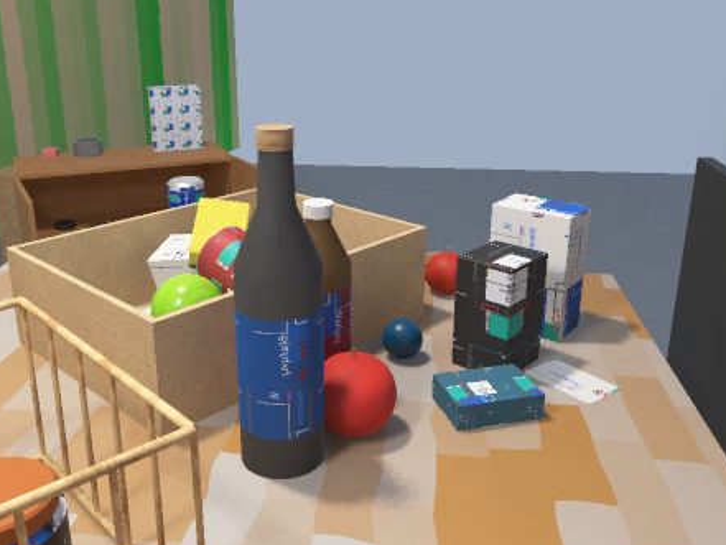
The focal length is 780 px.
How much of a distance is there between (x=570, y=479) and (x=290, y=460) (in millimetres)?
243

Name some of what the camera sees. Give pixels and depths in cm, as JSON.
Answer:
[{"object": "bottle", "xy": [279, 323], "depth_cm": 62.7}, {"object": "card", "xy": [572, 381], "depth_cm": 85.4}, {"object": "box", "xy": [499, 305], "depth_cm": 82.5}]

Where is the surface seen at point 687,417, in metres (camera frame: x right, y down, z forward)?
(0.321, 0.143, 0.790)

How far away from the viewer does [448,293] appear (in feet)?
3.502

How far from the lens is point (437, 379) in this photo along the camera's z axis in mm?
796

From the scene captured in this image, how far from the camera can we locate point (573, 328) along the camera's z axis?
0.978 m

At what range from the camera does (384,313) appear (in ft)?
3.113

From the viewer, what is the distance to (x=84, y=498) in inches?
25.03

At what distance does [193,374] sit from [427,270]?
0.422m

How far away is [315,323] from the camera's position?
25.44 inches

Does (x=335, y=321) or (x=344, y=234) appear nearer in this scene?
(x=335, y=321)

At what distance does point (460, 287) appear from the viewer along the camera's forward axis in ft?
2.796

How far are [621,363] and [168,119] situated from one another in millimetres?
2064

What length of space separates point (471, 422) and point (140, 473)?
311 millimetres

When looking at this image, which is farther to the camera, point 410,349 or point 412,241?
point 412,241

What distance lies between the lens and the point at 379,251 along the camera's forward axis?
2.990ft

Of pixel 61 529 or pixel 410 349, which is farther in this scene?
pixel 410 349

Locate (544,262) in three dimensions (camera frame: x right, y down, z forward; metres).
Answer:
(0.197, -0.011, 0.855)
